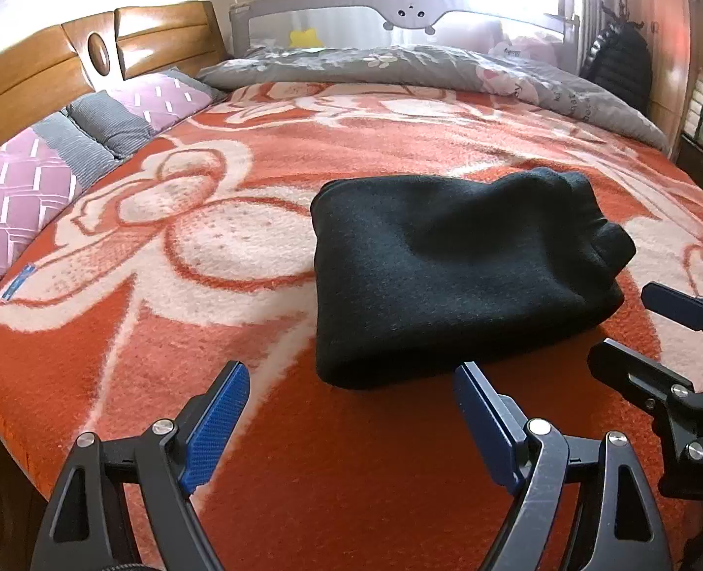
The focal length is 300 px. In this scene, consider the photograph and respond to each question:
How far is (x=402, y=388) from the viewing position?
171mm

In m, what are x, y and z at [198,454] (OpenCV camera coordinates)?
(-0.042, 0.046, 0.066)

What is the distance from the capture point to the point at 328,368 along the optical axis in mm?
141

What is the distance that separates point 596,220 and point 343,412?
0.748ft

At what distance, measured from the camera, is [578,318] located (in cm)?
15.6

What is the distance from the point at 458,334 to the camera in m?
0.14

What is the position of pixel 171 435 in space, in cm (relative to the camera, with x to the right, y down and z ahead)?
(-4.9, 4.1, 6.6)

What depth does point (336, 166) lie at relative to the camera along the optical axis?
40.1 cm

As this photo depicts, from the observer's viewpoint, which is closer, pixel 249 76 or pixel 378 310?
pixel 378 310

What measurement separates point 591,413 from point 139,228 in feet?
1.69

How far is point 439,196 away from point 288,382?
0.16 meters

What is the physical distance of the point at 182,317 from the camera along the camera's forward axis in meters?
0.22

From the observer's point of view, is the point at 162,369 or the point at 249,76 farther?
the point at 249,76

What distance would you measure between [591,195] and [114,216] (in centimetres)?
61.5

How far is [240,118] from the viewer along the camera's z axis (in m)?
0.66

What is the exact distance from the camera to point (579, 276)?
157 millimetres

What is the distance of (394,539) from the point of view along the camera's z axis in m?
0.11

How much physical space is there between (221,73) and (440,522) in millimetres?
1369

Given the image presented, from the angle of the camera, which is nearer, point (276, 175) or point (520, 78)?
point (276, 175)

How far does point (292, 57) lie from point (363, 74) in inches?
15.41

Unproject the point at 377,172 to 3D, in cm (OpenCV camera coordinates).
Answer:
(3.4, -14.9, 37.9)

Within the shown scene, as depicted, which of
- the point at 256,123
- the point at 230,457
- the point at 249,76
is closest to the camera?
the point at 230,457

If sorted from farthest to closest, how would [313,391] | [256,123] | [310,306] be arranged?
1. [256,123]
2. [310,306]
3. [313,391]
